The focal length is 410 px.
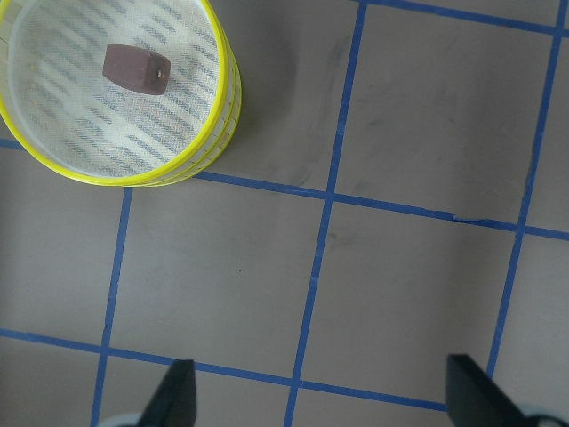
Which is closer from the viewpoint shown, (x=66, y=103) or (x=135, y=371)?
(x=66, y=103)

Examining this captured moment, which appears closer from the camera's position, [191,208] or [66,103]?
[66,103]

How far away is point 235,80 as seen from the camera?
0.432m

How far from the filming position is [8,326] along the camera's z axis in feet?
1.687

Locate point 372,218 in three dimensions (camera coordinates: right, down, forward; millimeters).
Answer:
(100, 9, 499)

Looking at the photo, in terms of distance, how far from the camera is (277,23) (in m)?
0.484

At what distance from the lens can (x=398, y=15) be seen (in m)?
0.481

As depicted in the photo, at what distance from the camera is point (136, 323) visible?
1.679 ft

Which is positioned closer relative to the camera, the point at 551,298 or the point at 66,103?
the point at 66,103

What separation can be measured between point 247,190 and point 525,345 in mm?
393

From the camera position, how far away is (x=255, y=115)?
492 millimetres

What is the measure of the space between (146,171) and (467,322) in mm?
414

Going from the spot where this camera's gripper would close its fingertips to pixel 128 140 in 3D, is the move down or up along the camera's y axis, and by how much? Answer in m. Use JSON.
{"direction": "up", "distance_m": 0.130}

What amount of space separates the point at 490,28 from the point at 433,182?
0.631 ft

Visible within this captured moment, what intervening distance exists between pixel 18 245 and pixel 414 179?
0.494 metres

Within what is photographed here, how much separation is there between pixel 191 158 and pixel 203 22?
13.5 cm

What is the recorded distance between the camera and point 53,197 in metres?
0.502

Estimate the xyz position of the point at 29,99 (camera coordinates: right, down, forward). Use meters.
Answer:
(-0.253, -0.109, 0.397)

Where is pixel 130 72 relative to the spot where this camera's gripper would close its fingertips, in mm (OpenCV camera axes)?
(-161, -190, 225)

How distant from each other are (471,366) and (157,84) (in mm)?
369

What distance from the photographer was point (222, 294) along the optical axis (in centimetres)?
50.8

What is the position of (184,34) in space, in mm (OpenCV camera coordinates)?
(-104, -174, 403)

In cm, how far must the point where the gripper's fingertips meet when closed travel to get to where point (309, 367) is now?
37.8

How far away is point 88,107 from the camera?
1.332ft

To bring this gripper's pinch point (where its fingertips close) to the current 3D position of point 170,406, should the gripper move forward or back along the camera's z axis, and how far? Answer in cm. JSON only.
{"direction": "back", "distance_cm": 4.6}
